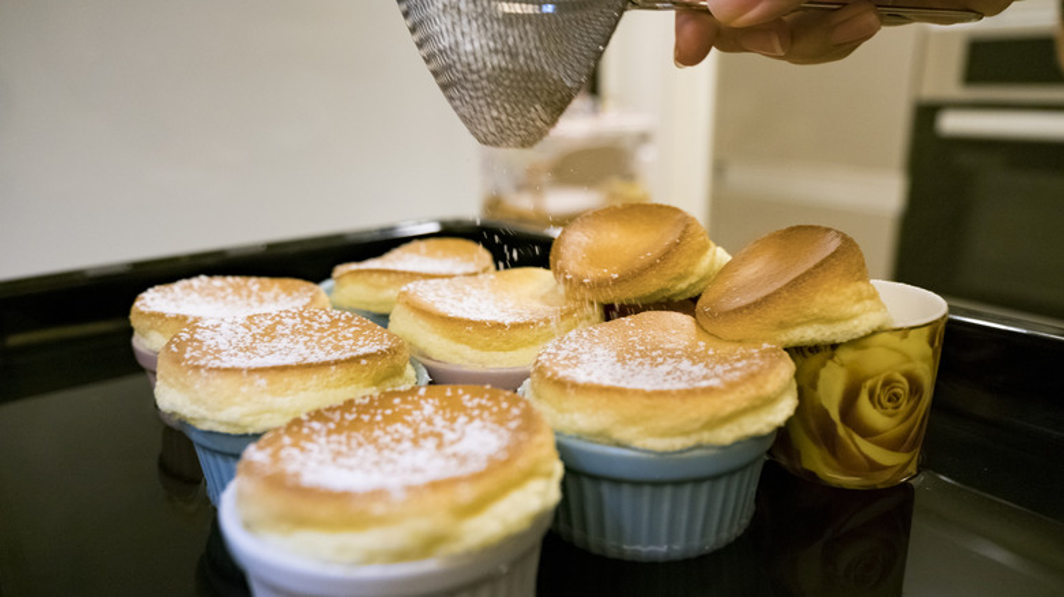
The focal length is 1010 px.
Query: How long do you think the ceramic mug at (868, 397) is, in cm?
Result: 8.0
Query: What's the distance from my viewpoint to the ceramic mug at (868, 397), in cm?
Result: 36.1
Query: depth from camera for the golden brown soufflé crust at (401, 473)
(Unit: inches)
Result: 11.2
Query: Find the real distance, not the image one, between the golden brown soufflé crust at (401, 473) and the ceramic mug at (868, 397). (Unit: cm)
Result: 17.5
